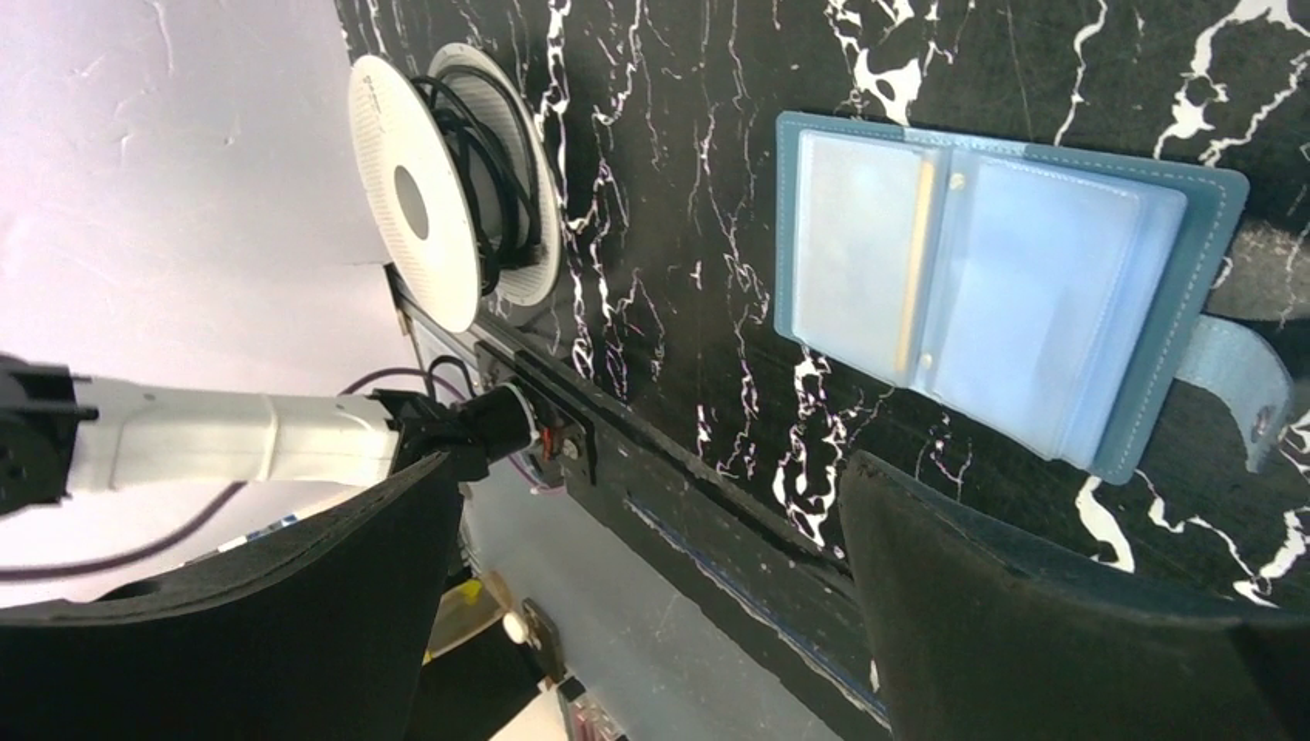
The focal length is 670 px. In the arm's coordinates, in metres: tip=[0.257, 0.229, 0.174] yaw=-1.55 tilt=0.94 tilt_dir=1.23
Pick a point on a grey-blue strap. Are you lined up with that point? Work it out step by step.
Grey-blue strap: pixel (1230, 366)
Spot straight below the gripper: (997, 280)
Gap right in the image ≈ 0.068 m
Gap up in the image ≈ -0.003 m
Image right, in the arm's axes = (cos(yaw), sin(yaw)) = (cos(-1.55), sin(-1.55)) = (0.021, -1.000)
Image up, in the arm's axes = (-sin(yaw), cos(yaw)) = (1.000, 0.021)
Move = gap right × image right + gap up × image up = 0.068 × (0.021, -1.000) + (-0.003) × (1.000, 0.021) = (-0.002, -0.068) m
New position = tip + move = (0.257, 0.229) + (-0.002, -0.068) = (0.255, 0.161) m
Distance to move = √((-0.002)² + (-0.068)²) = 0.068 m
Lined up (within 0.02 m)? 0.068 ≥ 0.02, so no
